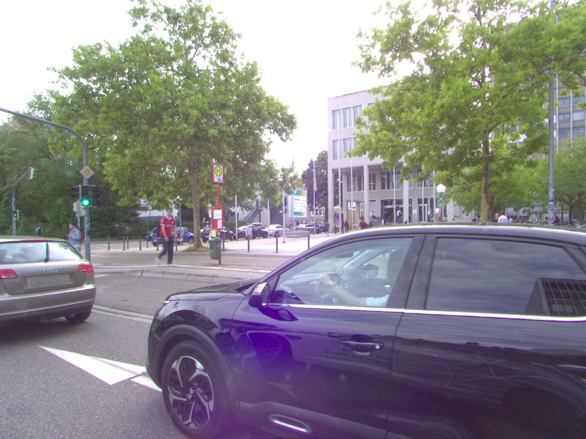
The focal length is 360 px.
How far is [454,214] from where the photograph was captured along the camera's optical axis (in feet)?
146

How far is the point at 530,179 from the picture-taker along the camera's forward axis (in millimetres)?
20520

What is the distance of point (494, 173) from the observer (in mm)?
12769

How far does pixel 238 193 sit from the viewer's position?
17118 mm

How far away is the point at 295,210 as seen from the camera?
39.8 meters

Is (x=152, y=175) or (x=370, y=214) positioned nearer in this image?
(x=152, y=175)

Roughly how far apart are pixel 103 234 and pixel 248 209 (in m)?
34.4

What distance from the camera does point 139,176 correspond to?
19640 millimetres

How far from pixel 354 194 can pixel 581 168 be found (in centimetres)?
3727

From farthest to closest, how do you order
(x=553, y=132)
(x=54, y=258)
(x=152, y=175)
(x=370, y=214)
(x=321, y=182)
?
(x=321, y=182)
(x=370, y=214)
(x=152, y=175)
(x=553, y=132)
(x=54, y=258)

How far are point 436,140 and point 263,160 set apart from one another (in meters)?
10.8

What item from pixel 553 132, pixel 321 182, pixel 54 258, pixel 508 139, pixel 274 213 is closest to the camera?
pixel 54 258

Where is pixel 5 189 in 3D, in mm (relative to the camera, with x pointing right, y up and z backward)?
(-31484, 3181, -39306)

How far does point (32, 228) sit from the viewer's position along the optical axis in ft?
123

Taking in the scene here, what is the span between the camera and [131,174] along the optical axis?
1974 cm

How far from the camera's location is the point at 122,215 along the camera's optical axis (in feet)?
134

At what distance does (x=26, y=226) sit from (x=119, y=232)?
8759mm

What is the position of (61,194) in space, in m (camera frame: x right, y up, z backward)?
(-26.38, 2.74, -40.93)

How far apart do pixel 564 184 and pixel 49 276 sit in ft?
91.1

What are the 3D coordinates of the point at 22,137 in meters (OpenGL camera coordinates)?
(-28.28, 8.25, -37.64)

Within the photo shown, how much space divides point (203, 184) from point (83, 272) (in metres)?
16.2

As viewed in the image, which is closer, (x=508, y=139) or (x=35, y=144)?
(x=508, y=139)

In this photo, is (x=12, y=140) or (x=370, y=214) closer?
(x=12, y=140)
